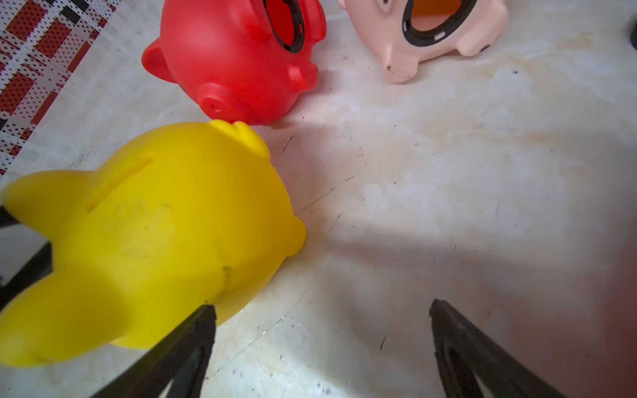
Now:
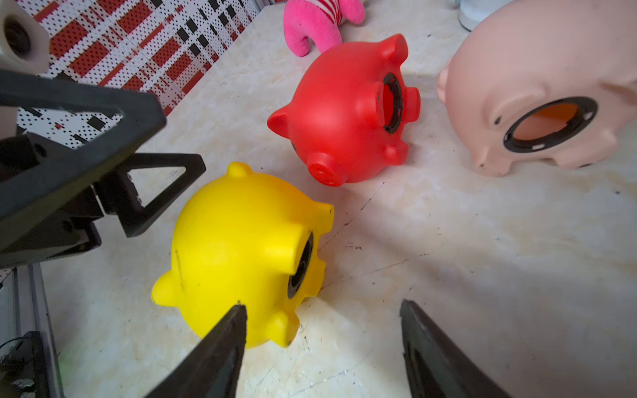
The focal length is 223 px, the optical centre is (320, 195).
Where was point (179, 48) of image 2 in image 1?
[46, 13]
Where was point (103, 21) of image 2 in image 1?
out of view
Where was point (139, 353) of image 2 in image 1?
[55, 376]
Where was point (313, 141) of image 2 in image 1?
[197, 71]
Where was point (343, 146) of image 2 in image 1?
[232, 70]
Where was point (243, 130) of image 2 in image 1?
[146, 98]
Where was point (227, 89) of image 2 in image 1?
[122, 56]
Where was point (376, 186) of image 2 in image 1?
[296, 123]
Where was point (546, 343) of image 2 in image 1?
[464, 229]
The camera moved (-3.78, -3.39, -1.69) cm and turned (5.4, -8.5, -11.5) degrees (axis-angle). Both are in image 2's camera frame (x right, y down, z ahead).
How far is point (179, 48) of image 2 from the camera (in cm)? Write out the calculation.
Same point in image 1: (46, 13)
Lens distortion: small, but non-square pixels can throw off triangulation
Estimated depth ≈ 52.4 cm
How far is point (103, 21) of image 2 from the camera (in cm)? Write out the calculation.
Same point in image 1: out of view, so can't triangulate
Estimated depth ≈ 42.0 cm
